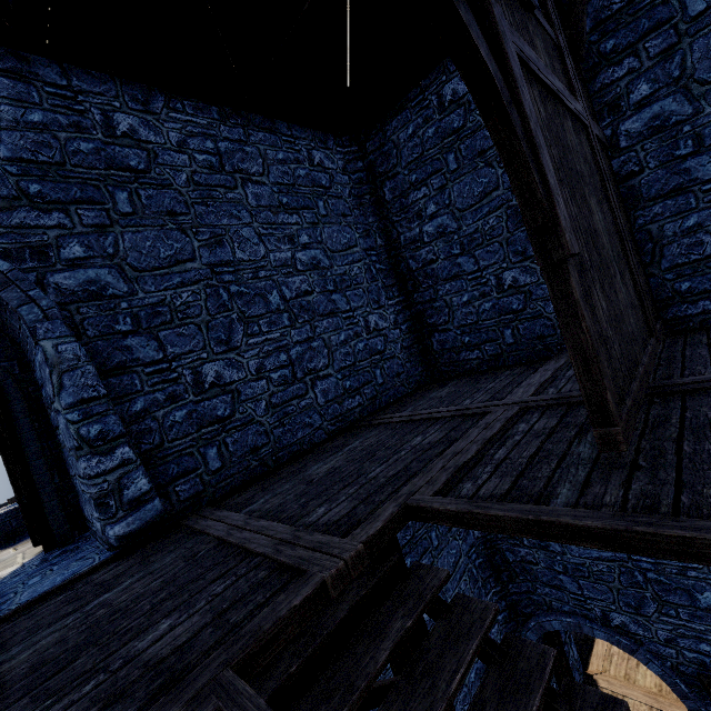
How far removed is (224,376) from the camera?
5.04 meters

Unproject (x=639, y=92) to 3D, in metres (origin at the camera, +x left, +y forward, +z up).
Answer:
(-4.00, 5.01, 3.70)

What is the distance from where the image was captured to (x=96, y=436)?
3.73 m

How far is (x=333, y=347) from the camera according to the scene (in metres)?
6.51

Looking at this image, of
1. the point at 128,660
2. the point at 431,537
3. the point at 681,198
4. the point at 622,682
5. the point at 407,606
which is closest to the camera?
the point at 128,660

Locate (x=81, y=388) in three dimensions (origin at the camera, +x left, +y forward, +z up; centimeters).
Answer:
(287, 373, -34)

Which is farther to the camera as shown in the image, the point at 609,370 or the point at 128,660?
the point at 609,370

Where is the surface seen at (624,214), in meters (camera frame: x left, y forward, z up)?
(-3.90, 5.15, 2.04)

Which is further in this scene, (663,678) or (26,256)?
(663,678)

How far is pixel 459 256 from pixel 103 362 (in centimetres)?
636

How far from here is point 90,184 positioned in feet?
14.5

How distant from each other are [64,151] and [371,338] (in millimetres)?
5279

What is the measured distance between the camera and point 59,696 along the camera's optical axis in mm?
1966

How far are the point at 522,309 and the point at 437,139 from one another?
3771mm

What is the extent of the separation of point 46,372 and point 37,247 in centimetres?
142

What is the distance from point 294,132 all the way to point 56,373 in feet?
19.6

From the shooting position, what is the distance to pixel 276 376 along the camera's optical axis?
5.59m

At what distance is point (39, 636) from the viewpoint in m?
2.69

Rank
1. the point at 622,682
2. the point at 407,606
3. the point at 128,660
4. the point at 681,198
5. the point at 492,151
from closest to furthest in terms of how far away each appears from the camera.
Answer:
the point at 128,660 → the point at 407,606 → the point at 681,198 → the point at 492,151 → the point at 622,682

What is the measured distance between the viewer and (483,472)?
2.93 meters

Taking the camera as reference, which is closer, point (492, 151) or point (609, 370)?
point (609, 370)

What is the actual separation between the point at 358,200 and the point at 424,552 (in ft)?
24.5

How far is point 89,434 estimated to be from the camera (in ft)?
12.1
